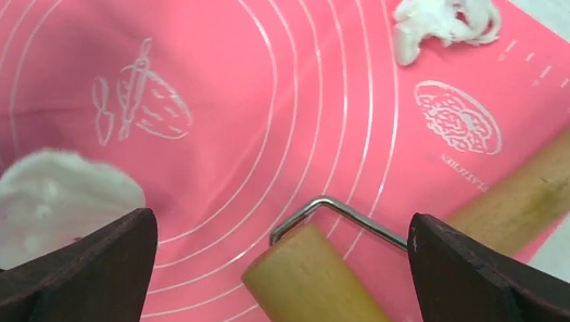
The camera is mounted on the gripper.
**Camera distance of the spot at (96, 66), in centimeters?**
Maybe 24.7 cm.

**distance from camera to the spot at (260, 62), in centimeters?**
It's 23.3 cm away.

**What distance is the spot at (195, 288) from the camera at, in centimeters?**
About 23.2 cm.

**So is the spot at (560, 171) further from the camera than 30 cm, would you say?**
no

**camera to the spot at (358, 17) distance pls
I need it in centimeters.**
I'd estimate 22.5 cm.

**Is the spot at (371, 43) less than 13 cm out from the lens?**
no

